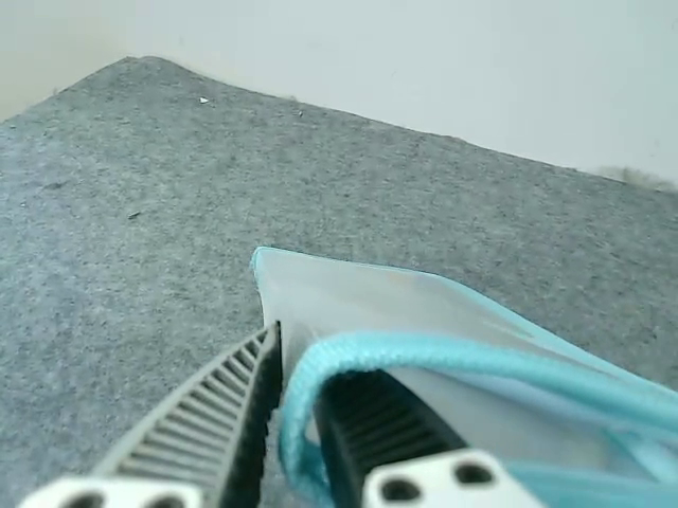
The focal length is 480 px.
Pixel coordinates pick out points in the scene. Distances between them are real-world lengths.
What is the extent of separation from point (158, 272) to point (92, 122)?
189 mm

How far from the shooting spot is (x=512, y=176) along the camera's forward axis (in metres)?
0.380

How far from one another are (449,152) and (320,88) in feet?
0.438

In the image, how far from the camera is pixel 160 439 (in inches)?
3.34

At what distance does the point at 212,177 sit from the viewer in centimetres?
35.6

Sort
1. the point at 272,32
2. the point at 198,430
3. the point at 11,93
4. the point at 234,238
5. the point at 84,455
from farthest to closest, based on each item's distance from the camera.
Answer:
the point at 11,93 > the point at 272,32 > the point at 234,238 > the point at 84,455 > the point at 198,430

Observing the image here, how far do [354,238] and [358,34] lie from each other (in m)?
0.189

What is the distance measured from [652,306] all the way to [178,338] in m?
0.279

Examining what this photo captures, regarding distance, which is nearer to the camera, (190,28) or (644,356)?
(644,356)

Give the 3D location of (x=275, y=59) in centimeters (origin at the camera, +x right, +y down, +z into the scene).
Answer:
(-5.7, -17.9, 43.8)

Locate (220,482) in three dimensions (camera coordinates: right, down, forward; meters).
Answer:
(-0.019, 0.036, 0.076)

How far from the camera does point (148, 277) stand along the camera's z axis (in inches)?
11.24

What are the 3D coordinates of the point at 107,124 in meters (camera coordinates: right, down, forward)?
(-0.190, -0.109, 0.397)

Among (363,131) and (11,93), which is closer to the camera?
(363,131)

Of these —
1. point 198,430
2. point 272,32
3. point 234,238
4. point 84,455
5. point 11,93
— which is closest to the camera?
point 198,430

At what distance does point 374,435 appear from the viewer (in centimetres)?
8.9

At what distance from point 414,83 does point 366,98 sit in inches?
1.83

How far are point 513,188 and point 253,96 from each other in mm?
247

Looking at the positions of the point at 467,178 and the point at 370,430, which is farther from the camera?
the point at 467,178

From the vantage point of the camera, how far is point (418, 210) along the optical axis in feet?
1.125

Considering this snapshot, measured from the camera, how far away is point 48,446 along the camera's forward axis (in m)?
0.215

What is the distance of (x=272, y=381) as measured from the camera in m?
0.114

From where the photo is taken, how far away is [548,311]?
285 millimetres
